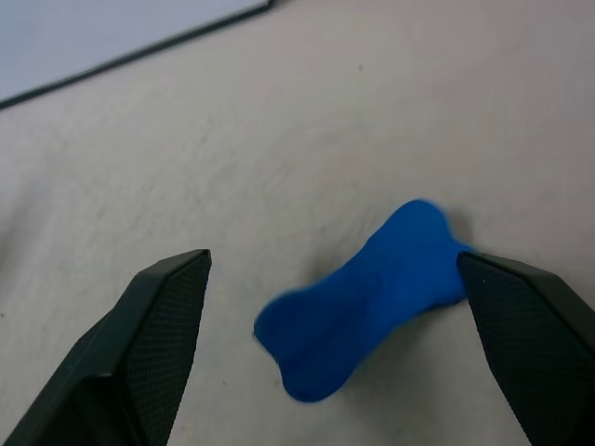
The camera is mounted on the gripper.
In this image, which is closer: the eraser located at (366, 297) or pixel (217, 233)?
The eraser located at (366, 297) is closer to the camera.
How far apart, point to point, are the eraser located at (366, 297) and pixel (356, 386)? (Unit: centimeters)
Somewhere around 3 cm.
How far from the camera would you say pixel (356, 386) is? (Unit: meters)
The camera is 0.11 m from pixel (356, 386).
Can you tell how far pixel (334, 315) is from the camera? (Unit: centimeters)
I'd estimate 12 cm.
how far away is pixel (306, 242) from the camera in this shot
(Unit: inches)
Approximately 6 in.
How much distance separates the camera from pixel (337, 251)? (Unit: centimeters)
Depth: 14 cm.
